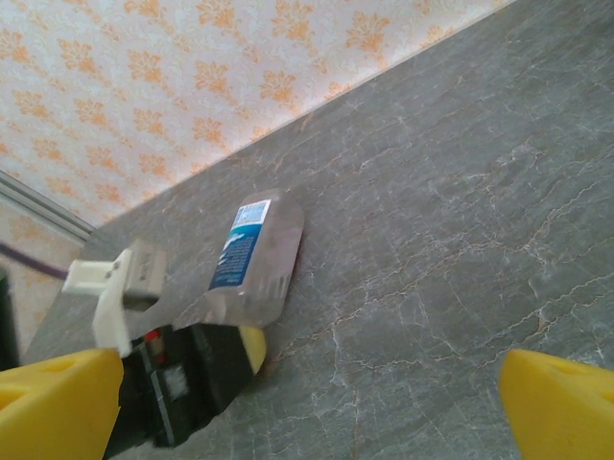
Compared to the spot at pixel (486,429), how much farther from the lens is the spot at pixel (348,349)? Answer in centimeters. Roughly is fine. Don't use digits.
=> seven centimetres
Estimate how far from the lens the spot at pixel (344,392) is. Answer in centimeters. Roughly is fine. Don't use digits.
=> twenty-five centimetres
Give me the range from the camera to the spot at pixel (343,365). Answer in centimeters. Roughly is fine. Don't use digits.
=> twenty-six centimetres
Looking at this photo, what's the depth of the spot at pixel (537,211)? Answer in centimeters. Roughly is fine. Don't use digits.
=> twenty-four centimetres
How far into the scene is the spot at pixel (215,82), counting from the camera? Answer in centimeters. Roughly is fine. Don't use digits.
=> fifty-three centimetres
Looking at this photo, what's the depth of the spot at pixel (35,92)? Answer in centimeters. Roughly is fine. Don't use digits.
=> fifty-seven centimetres
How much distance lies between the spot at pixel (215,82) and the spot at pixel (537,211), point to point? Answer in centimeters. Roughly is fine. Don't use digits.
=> forty-five centimetres
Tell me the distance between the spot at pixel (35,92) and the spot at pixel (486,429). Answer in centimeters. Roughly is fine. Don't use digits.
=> seventy-one centimetres
